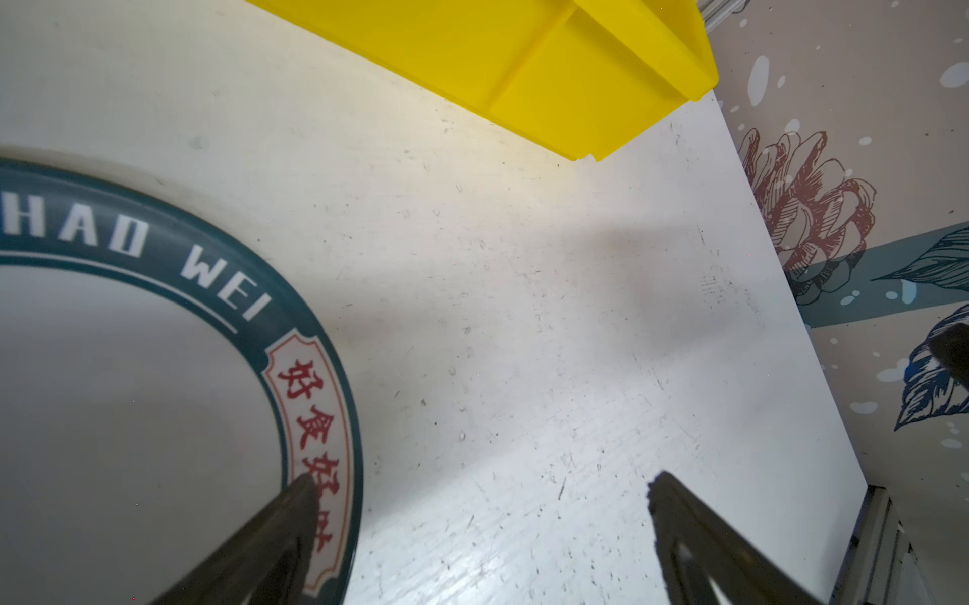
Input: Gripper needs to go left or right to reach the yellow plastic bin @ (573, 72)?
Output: right
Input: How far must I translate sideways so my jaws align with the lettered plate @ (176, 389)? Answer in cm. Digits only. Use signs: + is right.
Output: -10.1
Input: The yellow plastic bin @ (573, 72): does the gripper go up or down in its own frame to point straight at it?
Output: up
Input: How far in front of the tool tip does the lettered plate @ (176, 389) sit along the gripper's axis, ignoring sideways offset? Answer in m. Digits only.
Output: 0.028
